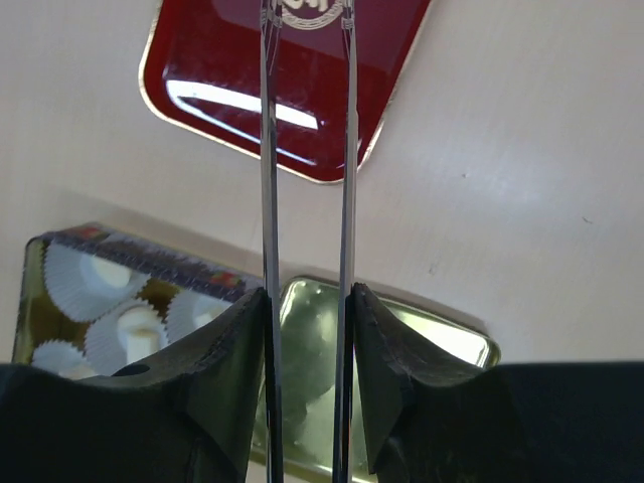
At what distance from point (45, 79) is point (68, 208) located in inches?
3.83

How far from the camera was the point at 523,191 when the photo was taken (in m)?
0.286

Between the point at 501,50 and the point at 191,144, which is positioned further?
the point at 191,144

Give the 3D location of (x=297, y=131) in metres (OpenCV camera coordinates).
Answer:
(-0.019, -0.082, 0.288)

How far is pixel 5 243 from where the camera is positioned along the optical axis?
327 millimetres

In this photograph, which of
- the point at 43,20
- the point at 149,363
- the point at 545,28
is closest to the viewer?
the point at 149,363

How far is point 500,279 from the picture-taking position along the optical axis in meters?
0.301

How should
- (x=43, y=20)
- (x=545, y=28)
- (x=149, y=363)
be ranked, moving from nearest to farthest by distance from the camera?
(x=149, y=363), (x=545, y=28), (x=43, y=20)

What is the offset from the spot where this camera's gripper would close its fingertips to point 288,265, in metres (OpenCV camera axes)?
(-0.023, -0.003, 0.163)

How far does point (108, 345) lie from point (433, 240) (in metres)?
0.262

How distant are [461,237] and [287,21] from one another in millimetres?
198

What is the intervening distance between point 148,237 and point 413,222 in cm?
20.9

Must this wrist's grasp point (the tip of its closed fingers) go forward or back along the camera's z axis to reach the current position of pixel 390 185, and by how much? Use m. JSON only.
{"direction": "forward", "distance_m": 0.143}

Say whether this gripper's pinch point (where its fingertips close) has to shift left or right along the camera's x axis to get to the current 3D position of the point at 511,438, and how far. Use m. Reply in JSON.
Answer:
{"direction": "right", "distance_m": 0.020}

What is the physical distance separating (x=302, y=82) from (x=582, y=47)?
0.190 metres

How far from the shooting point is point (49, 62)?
29.2 cm

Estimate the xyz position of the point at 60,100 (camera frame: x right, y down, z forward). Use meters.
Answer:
(-0.199, -0.109, 0.297)

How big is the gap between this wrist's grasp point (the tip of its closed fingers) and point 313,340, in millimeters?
181

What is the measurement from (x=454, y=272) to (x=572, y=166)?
0.111m

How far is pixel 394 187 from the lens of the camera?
0.293 metres

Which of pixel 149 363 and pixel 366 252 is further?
pixel 366 252

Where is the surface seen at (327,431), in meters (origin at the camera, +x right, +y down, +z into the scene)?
(0.003, 0.159, 0.337)

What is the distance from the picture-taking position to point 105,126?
0.299 meters

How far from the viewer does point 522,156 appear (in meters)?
0.281

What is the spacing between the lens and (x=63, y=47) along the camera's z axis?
0.289 metres

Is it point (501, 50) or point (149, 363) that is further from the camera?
point (501, 50)

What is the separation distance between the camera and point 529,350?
31.1 cm
